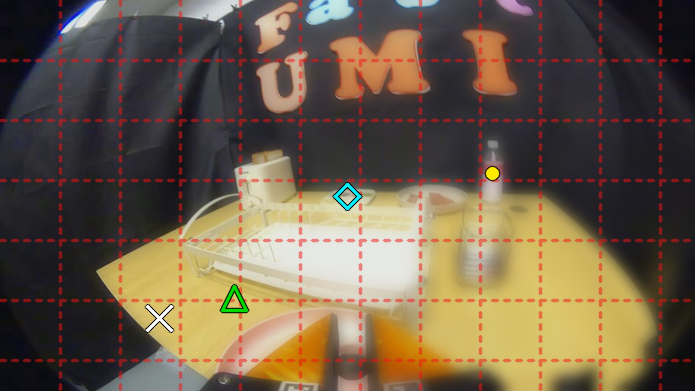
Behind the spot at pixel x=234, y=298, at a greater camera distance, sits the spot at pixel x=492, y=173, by 0.262 m.
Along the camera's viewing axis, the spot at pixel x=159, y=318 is 0.244 m out.
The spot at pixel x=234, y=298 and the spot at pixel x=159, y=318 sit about 0.135 m from each other.
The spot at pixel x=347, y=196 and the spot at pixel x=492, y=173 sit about 0.417 m from each other.
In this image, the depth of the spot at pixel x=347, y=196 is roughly 0.745 m.
